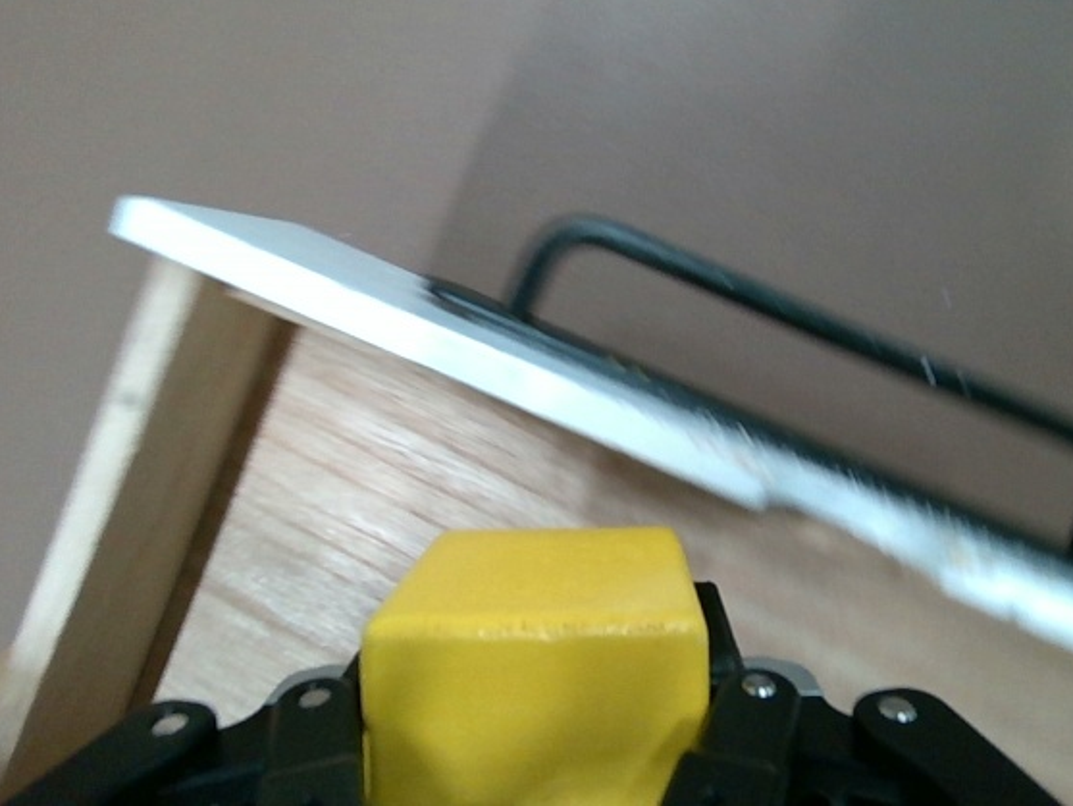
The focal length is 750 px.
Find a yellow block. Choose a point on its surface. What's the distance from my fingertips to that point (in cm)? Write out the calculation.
Where the fingertips would meet: pixel (556, 618), depth ≈ 16.4 cm
Yellow block: pixel (534, 660), depth ≈ 10.5 cm
Forward = object depth − fingertip depth = 10.5 − 16.4 = -5.9 cm
Right of the fingertips ≈ 0.1 cm
Down from the fingertips ≈ -1.5 cm
Distance = √(forward² + right² + down²) = √((-5.9)² + 0.1² + (-1.5)²) = 6.1 cm
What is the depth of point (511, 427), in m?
0.210
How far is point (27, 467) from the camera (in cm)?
34.9
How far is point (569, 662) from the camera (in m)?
0.105
